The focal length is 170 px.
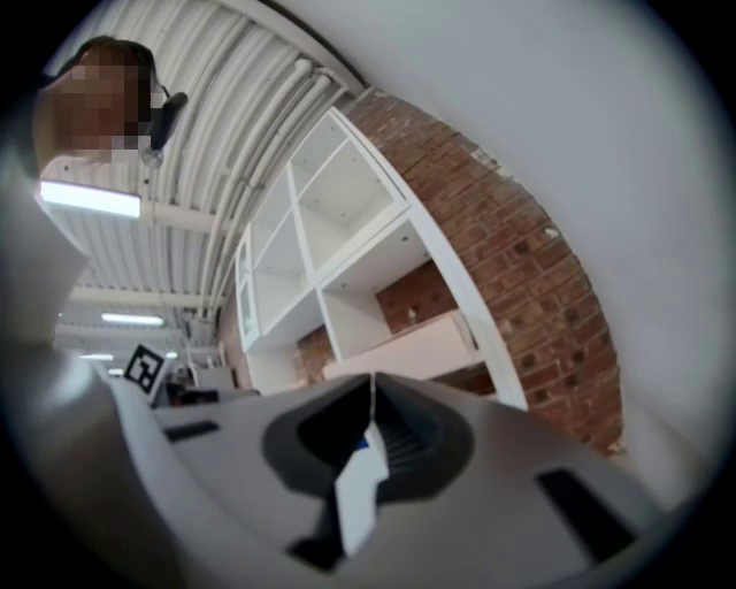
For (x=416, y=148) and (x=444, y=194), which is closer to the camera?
(x=444, y=194)

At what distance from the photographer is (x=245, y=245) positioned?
2.743 feet

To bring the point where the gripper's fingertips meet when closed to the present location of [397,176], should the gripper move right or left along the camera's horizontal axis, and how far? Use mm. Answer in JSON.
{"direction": "right", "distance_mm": 56}

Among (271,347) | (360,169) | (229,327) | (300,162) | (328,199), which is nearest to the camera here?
(360,169)

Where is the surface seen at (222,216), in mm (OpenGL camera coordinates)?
(-1330, 656, -1202)

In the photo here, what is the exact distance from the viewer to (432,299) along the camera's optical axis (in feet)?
1.771

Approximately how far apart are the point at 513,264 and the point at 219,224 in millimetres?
2063

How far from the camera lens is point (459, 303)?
0.708 feet

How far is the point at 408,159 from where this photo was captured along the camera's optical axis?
62.0 centimetres

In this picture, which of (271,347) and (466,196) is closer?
(466,196)

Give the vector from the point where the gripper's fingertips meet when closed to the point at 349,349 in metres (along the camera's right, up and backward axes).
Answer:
(-0.042, -0.077, -0.262)

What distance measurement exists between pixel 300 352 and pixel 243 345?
0.334m

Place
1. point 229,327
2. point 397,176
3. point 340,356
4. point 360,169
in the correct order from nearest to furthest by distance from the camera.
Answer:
point 397,176
point 340,356
point 360,169
point 229,327

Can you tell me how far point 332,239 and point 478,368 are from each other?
60.6cm

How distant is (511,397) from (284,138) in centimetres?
159.8

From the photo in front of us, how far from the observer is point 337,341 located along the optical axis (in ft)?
1.165

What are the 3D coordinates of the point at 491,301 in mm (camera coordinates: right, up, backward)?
(344, -34, -437)

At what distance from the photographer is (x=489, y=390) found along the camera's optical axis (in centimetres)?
40.9

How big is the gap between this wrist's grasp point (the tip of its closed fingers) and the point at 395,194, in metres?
0.291

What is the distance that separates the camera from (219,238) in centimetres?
138.8

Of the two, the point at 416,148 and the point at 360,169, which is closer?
the point at 360,169

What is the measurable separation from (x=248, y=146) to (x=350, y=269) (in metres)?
1.312

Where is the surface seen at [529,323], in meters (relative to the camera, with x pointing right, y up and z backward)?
(0.430, -0.092, -0.370)

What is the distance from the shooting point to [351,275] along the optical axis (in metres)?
0.383

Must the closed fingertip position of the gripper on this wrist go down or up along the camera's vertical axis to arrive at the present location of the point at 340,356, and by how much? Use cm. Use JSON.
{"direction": "down", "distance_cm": 8.3}

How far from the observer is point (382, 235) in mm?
301

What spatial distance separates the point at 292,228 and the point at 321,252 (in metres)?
0.234
